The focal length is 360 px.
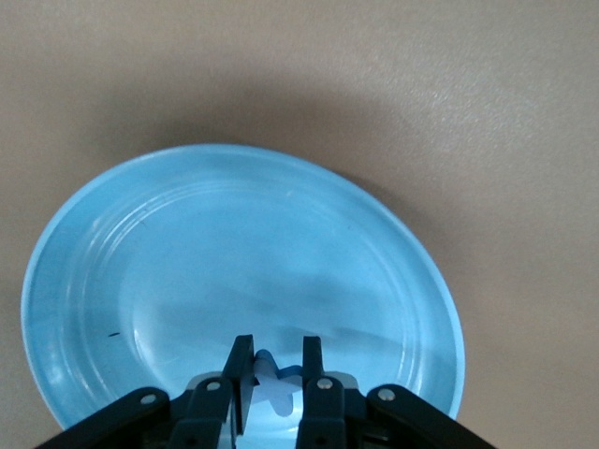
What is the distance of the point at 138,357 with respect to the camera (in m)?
0.188

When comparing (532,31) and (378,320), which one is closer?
(532,31)

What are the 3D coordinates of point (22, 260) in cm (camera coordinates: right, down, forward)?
(-14.3, 1.8, 18.4)

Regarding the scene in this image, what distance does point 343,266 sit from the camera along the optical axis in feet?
0.524

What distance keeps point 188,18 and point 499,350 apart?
0.199 meters

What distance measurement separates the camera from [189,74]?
149 mm

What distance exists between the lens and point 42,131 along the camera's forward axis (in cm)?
16.3

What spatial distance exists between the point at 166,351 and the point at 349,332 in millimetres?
94

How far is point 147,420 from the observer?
0.335 feet

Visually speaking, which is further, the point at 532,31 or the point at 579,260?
the point at 579,260

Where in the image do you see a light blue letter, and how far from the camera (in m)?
[277, 380], 0.153 m

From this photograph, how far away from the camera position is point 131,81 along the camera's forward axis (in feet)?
0.499

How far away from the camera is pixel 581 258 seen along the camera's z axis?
153mm

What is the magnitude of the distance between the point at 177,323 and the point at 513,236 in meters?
0.160

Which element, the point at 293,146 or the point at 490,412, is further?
the point at 490,412

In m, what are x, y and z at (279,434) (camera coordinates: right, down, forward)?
(-0.012, 0.111, 0.191)

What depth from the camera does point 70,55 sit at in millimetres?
152

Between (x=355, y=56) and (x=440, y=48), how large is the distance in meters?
0.032
